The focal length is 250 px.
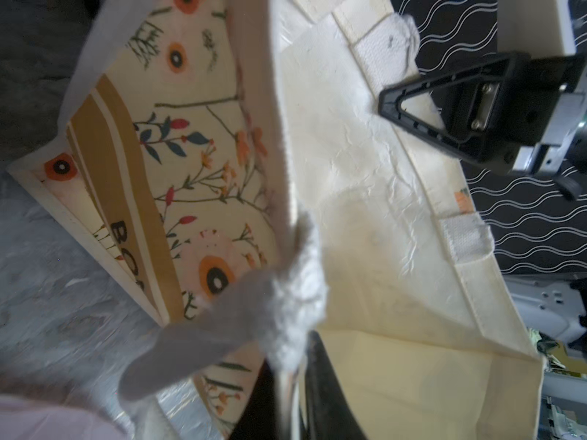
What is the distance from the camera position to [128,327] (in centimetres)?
26.3

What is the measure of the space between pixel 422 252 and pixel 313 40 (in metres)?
0.19

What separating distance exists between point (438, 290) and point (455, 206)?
0.258 ft

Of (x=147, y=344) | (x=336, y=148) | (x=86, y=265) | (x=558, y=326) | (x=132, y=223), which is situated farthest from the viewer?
(x=558, y=326)

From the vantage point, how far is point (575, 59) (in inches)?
4.95

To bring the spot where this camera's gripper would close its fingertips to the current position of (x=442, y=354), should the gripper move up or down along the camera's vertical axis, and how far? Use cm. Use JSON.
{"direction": "down", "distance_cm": 8.3}

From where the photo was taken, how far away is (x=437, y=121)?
0.18 metres

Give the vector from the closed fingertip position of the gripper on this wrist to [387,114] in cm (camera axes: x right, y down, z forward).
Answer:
(6.7, -11.8, 7.6)

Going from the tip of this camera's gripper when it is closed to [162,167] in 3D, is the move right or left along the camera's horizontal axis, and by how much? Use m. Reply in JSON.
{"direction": "left", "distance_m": 0.064}

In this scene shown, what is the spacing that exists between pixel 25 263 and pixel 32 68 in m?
0.17

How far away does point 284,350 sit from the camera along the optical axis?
71 millimetres

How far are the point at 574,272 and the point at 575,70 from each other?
0.65 meters

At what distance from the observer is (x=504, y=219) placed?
1.841ft

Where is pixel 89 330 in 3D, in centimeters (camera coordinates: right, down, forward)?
(-19.1, 9.7, 24.2)

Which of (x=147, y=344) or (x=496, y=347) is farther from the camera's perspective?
(x=147, y=344)

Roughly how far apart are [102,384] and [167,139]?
25.3cm

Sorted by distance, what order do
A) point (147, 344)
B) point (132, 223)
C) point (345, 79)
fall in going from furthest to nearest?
point (147, 344)
point (345, 79)
point (132, 223)

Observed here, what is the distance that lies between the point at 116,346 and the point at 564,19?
42.0 centimetres

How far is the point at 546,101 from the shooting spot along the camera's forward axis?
0.445 ft

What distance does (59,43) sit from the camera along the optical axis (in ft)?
0.83

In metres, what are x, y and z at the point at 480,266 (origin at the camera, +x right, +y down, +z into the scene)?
(0.165, 0.037, 0.215)

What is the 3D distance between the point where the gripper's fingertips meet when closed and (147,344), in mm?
247

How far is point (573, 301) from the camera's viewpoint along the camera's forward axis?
1.089ft

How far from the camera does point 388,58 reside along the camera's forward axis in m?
0.16

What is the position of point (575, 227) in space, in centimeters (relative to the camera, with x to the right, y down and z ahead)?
(58.5, 1.5, 49.6)

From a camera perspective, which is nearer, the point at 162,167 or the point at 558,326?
the point at 162,167

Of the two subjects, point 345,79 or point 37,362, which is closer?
point 345,79
